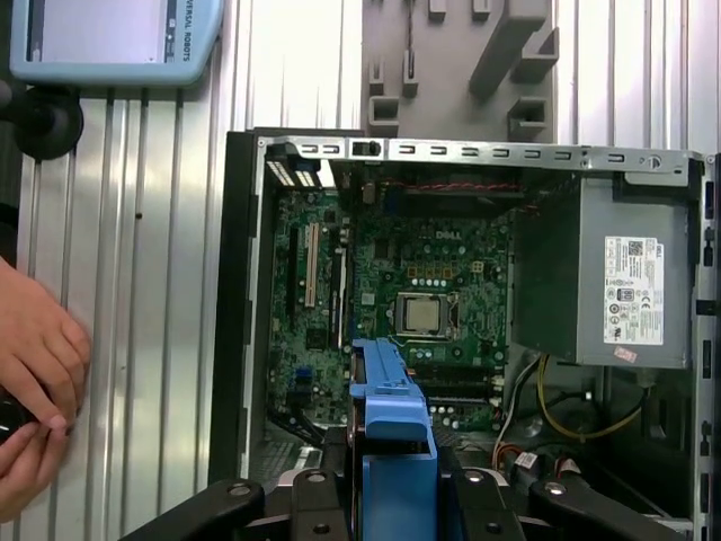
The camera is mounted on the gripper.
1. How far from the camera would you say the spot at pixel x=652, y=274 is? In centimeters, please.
32.1cm
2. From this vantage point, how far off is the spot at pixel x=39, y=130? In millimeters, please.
485mm
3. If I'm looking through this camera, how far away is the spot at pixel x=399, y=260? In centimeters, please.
46.6cm
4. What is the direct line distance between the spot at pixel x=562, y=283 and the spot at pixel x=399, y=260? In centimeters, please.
16.7cm
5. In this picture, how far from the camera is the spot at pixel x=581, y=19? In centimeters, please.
49.1cm
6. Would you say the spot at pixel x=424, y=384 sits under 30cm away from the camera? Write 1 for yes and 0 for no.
0
